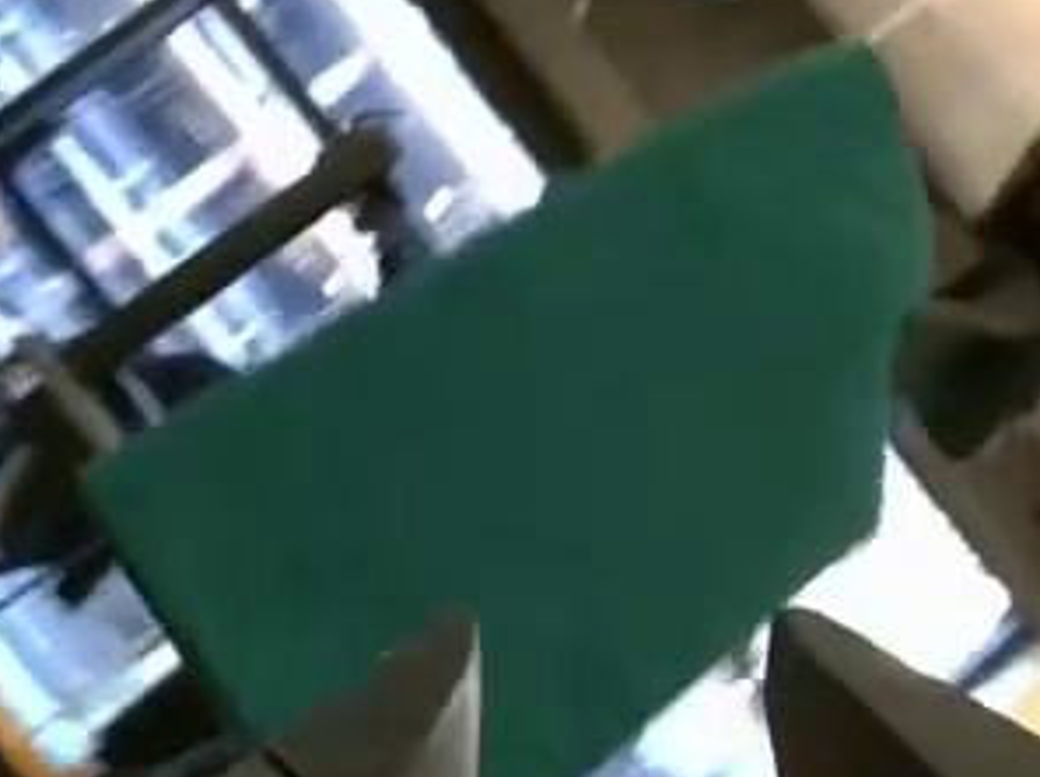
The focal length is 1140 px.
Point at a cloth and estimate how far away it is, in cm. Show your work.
Location: (551, 495)
Endpoints: (461, 249), (717, 663)
Apparent size = √((717 − 461)² + (663 − 249)²) = 487 px
Actual size ≈ 12.4 cm
Depth = focal length × actual size ÷ apparent size = 1140 × 12.4 ÷ 487 = 29.0 cm
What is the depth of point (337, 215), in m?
1.236
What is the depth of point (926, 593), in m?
3.553
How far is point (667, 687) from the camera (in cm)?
28.7
